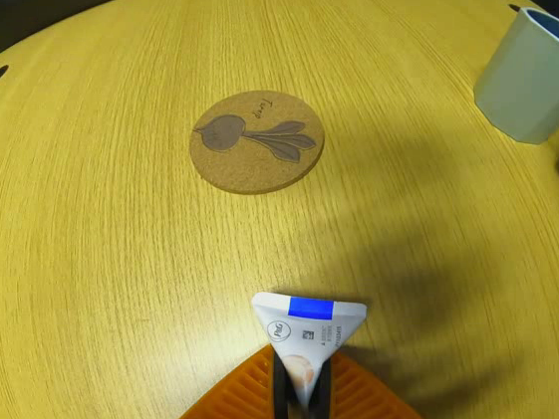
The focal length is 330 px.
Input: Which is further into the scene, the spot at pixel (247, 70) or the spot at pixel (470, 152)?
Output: spot at pixel (247, 70)
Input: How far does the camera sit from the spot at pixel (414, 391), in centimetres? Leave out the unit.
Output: 12.9
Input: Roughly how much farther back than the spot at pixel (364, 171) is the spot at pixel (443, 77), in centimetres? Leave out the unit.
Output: 3.7
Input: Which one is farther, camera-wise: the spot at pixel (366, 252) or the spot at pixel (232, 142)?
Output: spot at pixel (232, 142)
